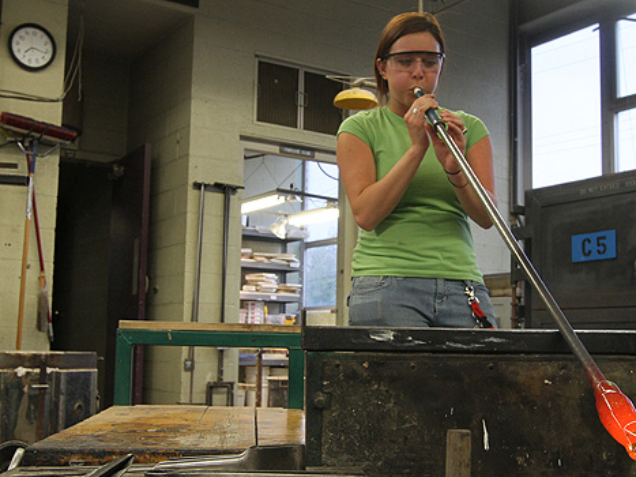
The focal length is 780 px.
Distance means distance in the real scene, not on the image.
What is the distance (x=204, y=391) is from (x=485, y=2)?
14.6ft

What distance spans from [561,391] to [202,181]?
513cm

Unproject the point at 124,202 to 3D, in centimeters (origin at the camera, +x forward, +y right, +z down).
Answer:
(661, -163, -30)

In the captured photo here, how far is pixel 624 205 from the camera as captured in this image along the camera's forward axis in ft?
12.8

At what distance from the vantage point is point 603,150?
6.71 meters

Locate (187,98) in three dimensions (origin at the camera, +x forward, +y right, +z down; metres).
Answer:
(6.02, -1.01, -1.07)

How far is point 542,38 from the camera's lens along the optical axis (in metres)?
7.47

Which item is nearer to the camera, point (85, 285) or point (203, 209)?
point (203, 209)

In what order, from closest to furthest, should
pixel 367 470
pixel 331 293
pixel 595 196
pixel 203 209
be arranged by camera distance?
pixel 367 470 < pixel 595 196 < pixel 203 209 < pixel 331 293

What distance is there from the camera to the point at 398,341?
0.98 m

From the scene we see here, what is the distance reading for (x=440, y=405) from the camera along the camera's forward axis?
38.4 inches

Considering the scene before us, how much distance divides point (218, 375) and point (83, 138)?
2.50m

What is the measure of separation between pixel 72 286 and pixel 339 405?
7125 mm

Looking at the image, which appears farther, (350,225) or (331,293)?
(331,293)

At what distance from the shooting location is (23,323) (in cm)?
519

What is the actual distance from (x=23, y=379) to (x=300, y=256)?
5437 millimetres

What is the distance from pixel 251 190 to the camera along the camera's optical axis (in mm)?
10421

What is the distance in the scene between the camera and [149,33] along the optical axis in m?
6.53

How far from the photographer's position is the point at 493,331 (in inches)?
39.3

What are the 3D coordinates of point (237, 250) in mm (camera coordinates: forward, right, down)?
(6055, -622, 90)

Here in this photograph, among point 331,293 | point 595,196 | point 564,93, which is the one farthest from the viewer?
point 331,293

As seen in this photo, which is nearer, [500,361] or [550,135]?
[500,361]

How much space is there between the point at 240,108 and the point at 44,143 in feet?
5.00
